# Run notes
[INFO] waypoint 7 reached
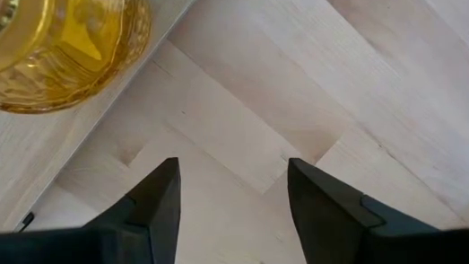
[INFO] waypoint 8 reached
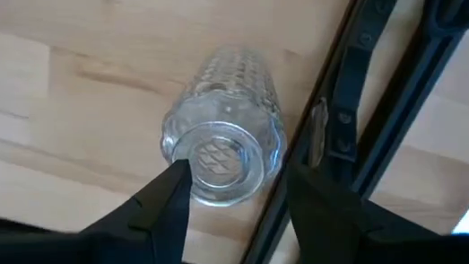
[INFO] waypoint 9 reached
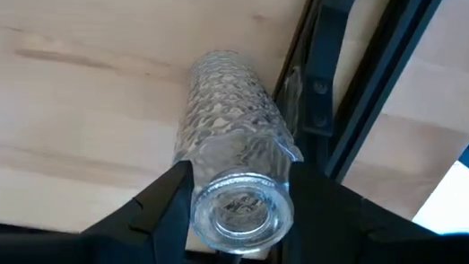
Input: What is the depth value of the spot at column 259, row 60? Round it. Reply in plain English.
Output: Seen from the camera, the spot at column 259, row 60 lies at a depth of 21 centimeters.
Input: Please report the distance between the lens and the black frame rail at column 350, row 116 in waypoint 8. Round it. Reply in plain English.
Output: The black frame rail at column 350, row 116 in waypoint 8 appears at a camera distance of 20 centimeters.
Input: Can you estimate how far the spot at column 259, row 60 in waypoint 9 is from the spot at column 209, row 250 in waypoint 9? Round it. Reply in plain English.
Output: Going straight from the spot at column 209, row 250 in waypoint 9 to the spot at column 259, row 60 in waypoint 9 covers 20 centimeters.
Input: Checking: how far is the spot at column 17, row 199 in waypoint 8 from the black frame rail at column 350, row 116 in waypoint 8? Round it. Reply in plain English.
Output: The distance separating the spot at column 17, row 199 in waypoint 8 and the black frame rail at column 350, row 116 in waypoint 8 is roughly 30 centimeters.
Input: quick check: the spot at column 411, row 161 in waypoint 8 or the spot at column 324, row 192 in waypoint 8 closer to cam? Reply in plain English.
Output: Between the spot at column 324, row 192 in waypoint 8 and the spot at column 411, row 161 in waypoint 8, the nearer to the camera turns out to be the spot at column 324, row 192 in waypoint 8.
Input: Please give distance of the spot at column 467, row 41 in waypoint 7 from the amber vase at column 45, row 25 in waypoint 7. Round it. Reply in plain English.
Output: Measured in 3D, the distance from the spot at column 467, row 41 in waypoint 7 to the amber vase at column 45, row 25 in waypoint 7 is 28 centimeters.
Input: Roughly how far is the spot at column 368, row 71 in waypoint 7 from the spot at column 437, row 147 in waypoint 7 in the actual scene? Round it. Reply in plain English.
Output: Straight-line distance, the spot at column 368, row 71 in waypoint 7 to the spot at column 437, row 147 in waypoint 7: 9 centimeters.
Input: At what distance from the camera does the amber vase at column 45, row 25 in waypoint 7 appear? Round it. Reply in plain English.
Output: Looking through the camera, the amber vase at column 45, row 25 in waypoint 7 is about 7 centimeters away.
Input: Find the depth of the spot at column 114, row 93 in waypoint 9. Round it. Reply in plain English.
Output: The spot at column 114, row 93 in waypoint 9 is at a depth of 21 centimeters.
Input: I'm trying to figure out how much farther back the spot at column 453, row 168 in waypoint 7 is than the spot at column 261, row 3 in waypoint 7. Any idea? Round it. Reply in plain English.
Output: Depth-wise, the spot at column 453, row 168 in waypoint 7 exceeds the spot at column 261, row 3 in waypoint 7 by 6 centimeters.
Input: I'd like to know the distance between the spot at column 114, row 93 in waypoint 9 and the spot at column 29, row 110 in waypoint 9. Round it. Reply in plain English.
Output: The segment joining the spot at column 114, row 93 in waypoint 9 and the spot at column 29, row 110 in waypoint 9 has a length of 7 centimeters.
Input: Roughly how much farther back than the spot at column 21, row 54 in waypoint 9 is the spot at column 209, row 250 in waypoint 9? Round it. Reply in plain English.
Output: The front-to-back separation from the spot at column 21, row 54 in waypoint 9 back to the spot at column 209, row 250 in waypoint 9 is 11 centimeters.
